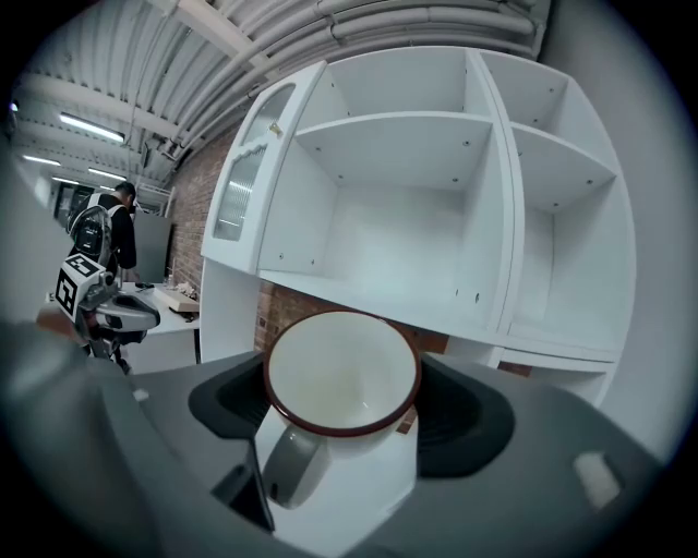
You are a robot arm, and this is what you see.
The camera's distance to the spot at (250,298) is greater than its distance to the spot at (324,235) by 12.2 centimetres.
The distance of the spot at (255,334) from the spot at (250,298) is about 26.8 centimetres.
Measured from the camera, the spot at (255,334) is 76.5 centimetres away.
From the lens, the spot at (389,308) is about 21.2 centimetres away.
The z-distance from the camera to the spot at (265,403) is 6.5 centimetres.
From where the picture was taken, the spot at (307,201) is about 39.4 centimetres away.
